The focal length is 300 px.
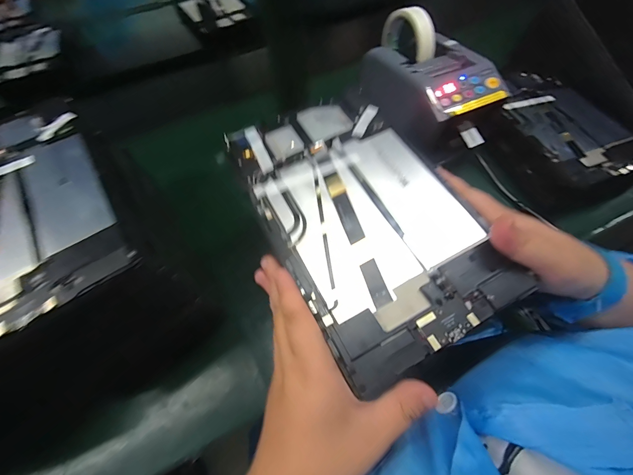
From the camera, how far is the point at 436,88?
1.161ft

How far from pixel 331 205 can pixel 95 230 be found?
18.0 cm

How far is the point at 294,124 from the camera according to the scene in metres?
0.277

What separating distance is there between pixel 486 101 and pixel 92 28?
4.543ft

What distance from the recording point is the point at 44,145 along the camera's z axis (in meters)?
0.270

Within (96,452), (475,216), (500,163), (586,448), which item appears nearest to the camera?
(586,448)

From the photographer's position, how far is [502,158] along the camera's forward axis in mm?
445

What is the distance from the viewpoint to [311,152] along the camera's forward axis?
0.847 feet

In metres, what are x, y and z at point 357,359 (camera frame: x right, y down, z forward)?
(0.025, 0.075, 0.182)

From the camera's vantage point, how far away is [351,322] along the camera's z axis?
0.629 ft

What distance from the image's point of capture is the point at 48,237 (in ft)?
0.733

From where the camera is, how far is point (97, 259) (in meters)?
0.210

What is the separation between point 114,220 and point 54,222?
4.9 cm

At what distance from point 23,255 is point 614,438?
15.24 inches

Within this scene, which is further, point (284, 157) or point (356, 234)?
point (284, 157)

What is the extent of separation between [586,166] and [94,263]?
558 millimetres

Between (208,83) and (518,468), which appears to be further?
(208,83)

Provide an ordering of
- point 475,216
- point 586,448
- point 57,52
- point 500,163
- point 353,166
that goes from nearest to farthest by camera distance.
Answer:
point 586,448
point 475,216
point 353,166
point 500,163
point 57,52

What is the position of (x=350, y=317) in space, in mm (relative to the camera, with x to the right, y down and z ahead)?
(23, 53, 194)

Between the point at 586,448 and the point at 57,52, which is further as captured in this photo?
the point at 57,52

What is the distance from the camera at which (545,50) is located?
48.8cm

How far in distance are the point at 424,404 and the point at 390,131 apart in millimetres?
214

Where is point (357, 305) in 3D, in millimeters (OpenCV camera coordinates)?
(27, 45, 198)
